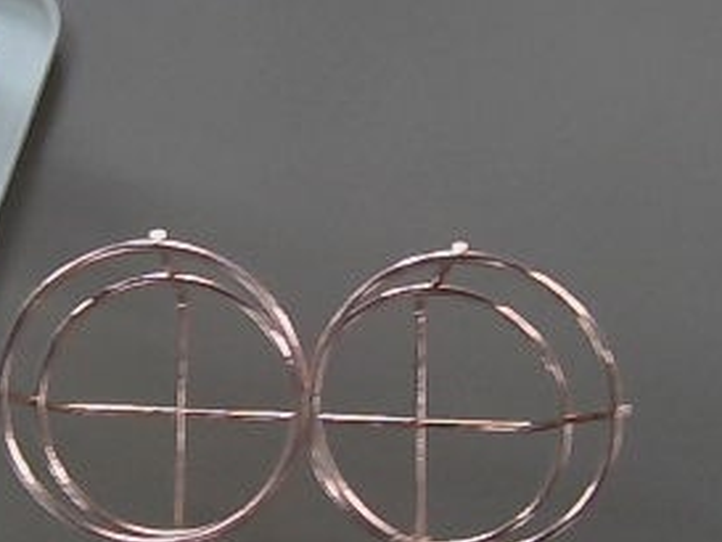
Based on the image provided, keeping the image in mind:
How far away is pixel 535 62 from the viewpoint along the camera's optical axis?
60.7 cm

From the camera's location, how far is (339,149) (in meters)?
0.59

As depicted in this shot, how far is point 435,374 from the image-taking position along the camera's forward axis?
22.40 inches

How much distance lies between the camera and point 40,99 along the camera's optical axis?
601mm

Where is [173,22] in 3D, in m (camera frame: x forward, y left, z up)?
(0.612, 0.093, 0.123)

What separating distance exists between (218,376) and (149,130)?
0.13 m

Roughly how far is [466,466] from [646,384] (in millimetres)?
88

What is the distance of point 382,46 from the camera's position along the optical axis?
609mm

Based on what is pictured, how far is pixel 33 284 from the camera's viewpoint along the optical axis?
573mm

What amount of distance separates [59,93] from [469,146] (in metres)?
0.20

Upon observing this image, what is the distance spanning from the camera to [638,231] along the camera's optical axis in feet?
1.91

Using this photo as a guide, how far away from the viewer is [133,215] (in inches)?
22.85

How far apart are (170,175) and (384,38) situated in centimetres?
12.5

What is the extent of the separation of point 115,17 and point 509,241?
0.737 feet

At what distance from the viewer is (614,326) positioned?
0.57 metres

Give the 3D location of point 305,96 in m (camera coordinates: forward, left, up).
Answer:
(0.600, 0.027, 0.084)

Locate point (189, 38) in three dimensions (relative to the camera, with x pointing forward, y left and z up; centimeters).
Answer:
(61.0, 8.5, 11.5)

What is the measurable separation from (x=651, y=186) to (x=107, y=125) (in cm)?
26.0
